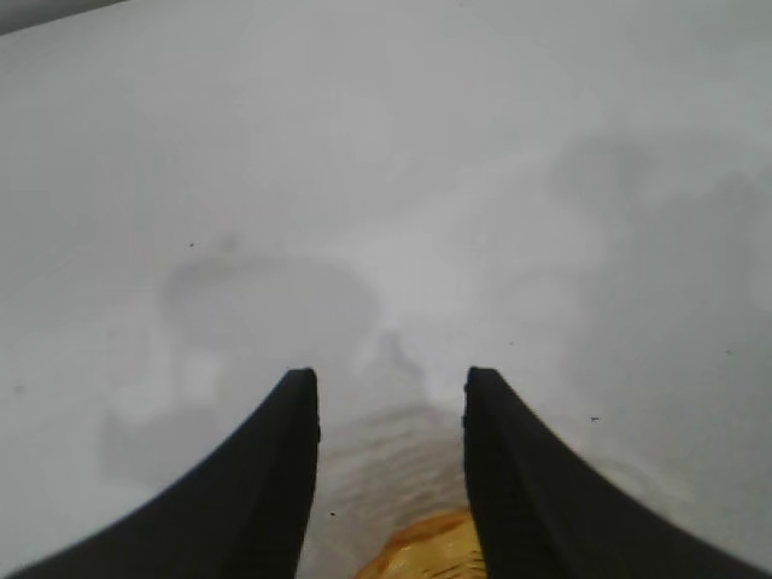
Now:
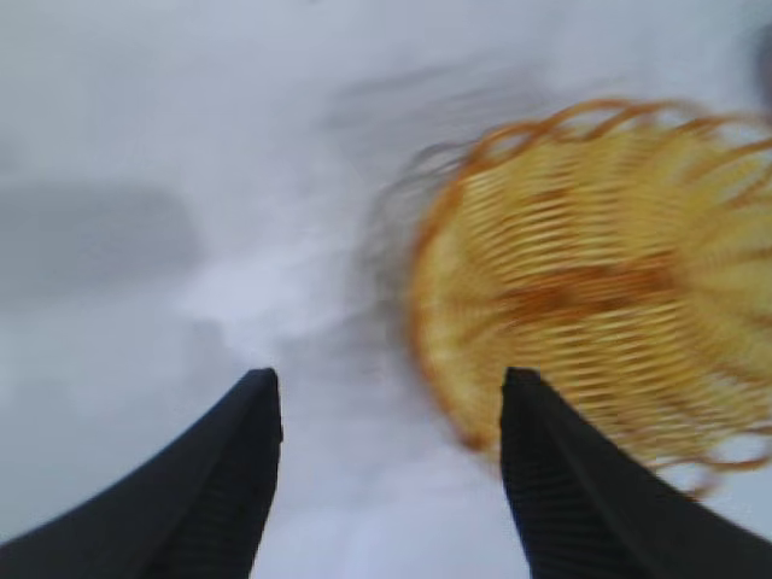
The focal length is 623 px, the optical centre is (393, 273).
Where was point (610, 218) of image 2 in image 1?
out of view
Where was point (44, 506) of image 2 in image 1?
out of view
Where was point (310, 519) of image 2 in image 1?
out of view
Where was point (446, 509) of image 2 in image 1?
out of view
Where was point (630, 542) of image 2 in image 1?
on the gripper
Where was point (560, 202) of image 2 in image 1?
out of view
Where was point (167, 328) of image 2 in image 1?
out of view
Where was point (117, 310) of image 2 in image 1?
out of view
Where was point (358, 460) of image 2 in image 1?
out of view
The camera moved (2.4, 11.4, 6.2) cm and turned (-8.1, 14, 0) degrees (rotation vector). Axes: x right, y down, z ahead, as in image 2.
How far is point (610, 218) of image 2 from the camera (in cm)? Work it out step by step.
Same point in image 1: out of view, so can't triangulate
Estimated depth ≈ 20.3 cm
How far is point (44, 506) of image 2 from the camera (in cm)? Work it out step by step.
Same point in image 1: out of view, so can't triangulate
Estimated depth ≈ 18.2 cm
